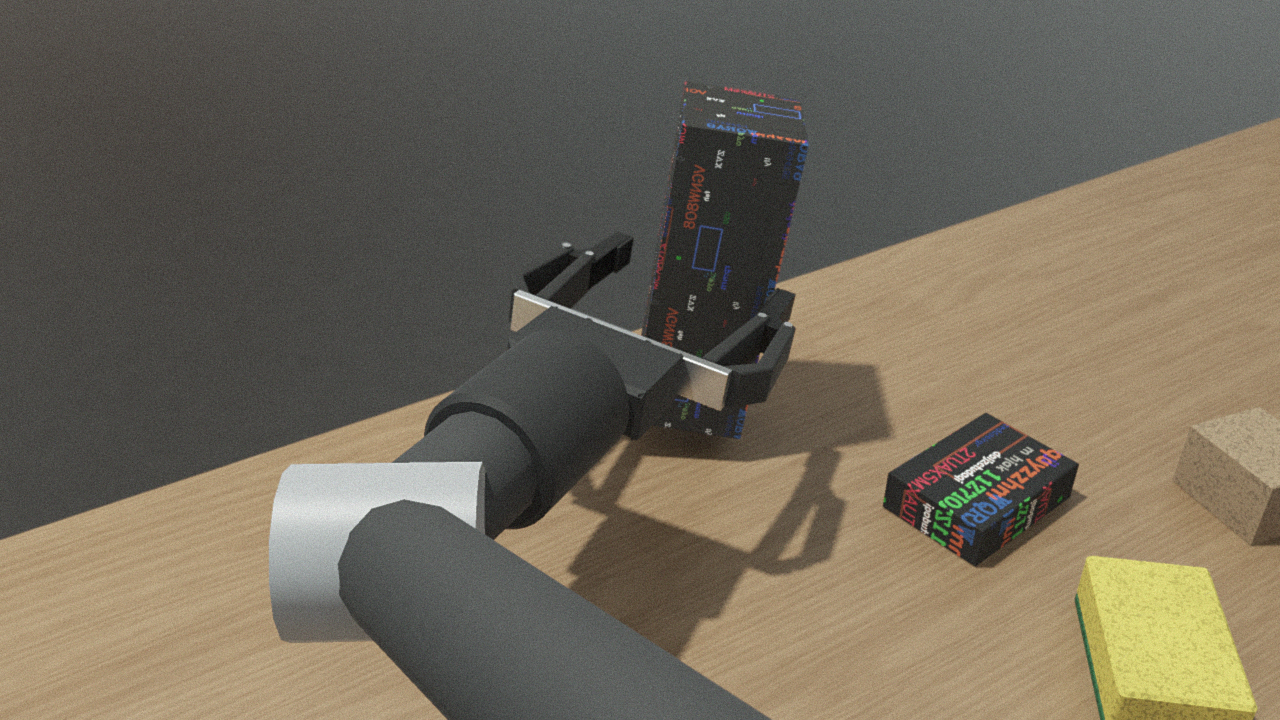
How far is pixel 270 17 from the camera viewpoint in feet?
13.599

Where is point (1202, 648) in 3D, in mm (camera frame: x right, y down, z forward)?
(273, 140, 596)

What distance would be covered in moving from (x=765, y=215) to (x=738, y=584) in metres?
0.203

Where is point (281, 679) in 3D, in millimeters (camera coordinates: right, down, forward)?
(-178, 159, 612)

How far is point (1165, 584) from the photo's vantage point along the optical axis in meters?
0.633

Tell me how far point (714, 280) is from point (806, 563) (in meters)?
0.167

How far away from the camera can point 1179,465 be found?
0.747 m

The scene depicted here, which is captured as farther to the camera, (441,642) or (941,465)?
(941,465)

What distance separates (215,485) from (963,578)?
0.439 metres

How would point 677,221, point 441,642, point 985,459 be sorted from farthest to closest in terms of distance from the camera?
1. point 985,459
2. point 677,221
3. point 441,642

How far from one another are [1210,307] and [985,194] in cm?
225.9

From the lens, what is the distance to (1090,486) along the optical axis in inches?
29.52

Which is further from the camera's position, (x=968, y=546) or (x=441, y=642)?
(x=968, y=546)

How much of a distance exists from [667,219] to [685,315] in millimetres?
61

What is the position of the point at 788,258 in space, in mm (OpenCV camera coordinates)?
(340, -232, 2815)

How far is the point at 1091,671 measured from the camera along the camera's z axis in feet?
2.039

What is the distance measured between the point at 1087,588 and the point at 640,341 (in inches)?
10.57

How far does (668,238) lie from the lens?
686 mm

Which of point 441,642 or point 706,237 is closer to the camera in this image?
point 441,642

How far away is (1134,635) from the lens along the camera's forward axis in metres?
0.603

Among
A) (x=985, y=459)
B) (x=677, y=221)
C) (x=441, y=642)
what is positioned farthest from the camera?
(x=985, y=459)

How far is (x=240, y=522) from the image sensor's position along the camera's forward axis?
70.8cm

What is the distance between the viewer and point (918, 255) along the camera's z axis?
38.98 inches
